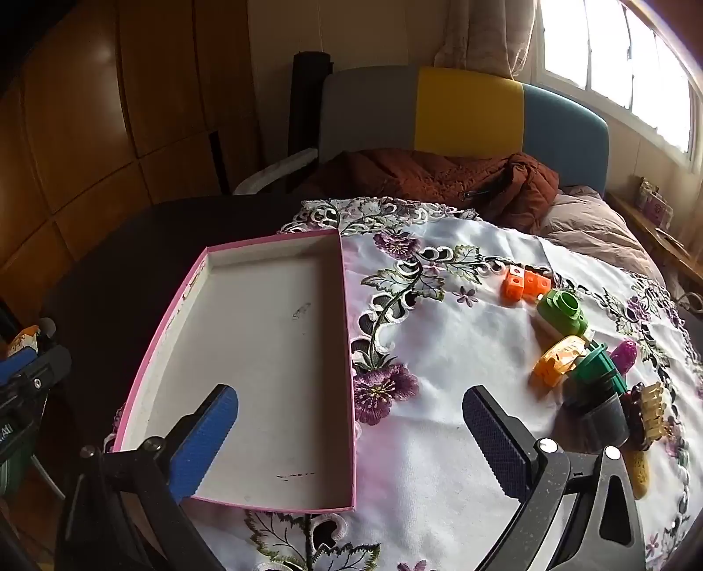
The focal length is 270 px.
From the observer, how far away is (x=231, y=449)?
167 mm

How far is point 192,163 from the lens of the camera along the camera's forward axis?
2.921ft

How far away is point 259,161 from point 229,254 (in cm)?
125.7

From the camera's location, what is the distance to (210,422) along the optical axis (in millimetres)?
83

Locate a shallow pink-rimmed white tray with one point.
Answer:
(343,352)

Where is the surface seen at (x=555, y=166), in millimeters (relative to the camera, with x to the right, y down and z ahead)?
(700, -481, 623)

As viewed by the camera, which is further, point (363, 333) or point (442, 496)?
point (363, 333)

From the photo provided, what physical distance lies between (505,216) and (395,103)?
574 mm

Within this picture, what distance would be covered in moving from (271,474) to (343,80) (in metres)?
1.149

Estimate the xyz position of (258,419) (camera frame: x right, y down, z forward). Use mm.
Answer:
(-70, 85, 185)

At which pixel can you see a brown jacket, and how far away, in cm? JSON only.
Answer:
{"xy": [440, 176], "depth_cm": 65.0}

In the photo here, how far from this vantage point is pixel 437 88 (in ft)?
2.157

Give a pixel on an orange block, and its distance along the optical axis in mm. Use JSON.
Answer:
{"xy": [530, 283], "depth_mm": 268}

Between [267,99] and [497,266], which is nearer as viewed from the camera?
[497,266]

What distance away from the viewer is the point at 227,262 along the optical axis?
1.112ft

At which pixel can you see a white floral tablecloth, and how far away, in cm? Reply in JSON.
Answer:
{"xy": [440, 439], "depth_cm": 17.0}

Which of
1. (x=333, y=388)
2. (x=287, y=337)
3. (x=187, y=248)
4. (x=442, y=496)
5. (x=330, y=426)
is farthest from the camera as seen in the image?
(x=187, y=248)

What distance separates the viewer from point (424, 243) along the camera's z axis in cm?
35.2

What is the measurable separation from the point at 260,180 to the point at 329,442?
0.754m

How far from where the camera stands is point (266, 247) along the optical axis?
1.093ft

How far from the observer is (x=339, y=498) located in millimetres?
141
